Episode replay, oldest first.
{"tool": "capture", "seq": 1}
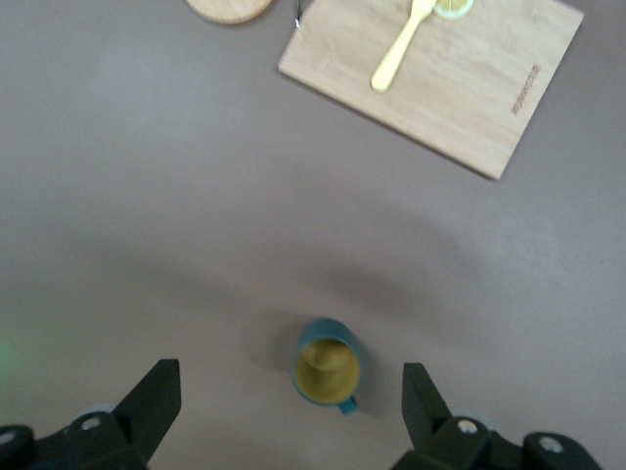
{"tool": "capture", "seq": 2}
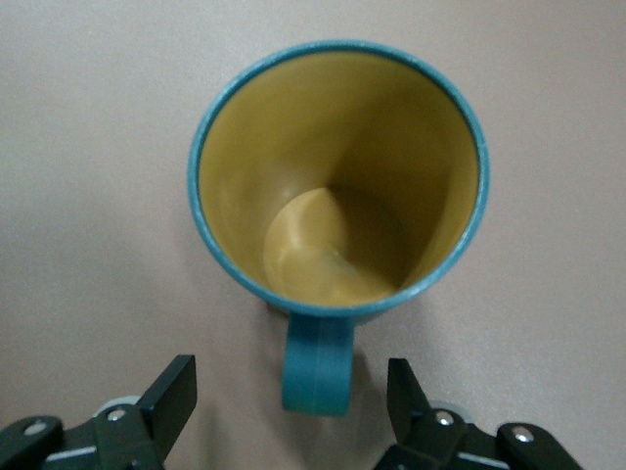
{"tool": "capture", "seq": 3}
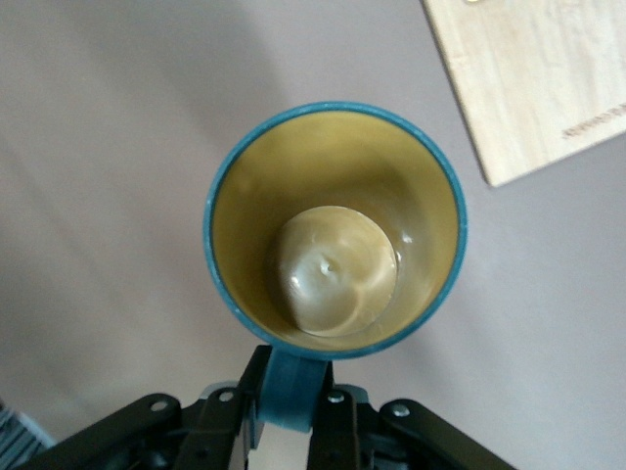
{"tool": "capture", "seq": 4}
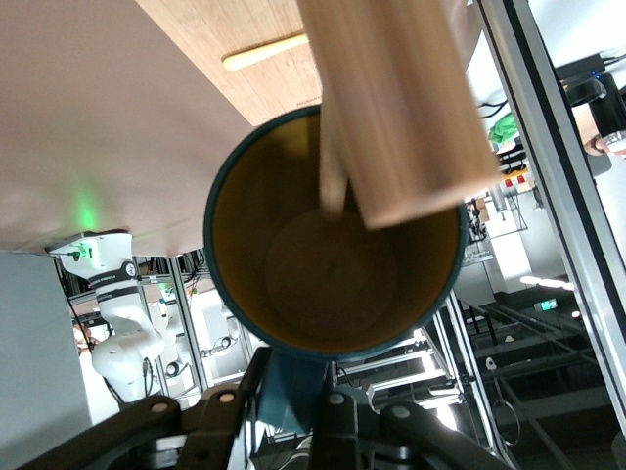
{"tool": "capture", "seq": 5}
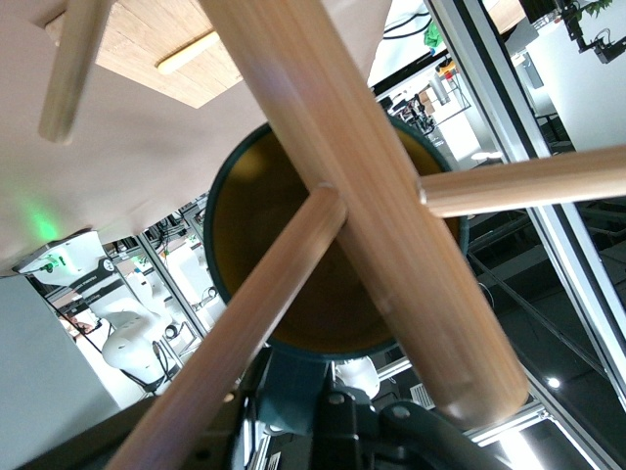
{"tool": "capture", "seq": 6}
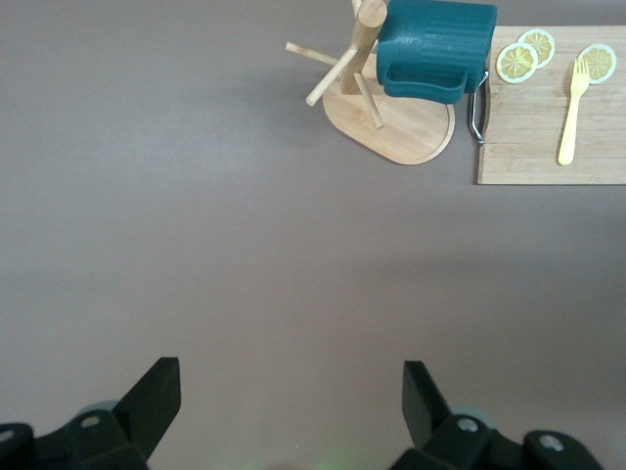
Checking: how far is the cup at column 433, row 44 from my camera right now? Estimated at 13.1 in.
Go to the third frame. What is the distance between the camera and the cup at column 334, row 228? Looks like 7.8 in.
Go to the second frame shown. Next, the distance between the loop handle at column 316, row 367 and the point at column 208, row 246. Estimated: 1.6 in.
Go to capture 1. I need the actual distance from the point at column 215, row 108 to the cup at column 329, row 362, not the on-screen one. Close to 15.0 in.
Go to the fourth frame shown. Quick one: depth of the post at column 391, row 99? 2.4 in from the camera.
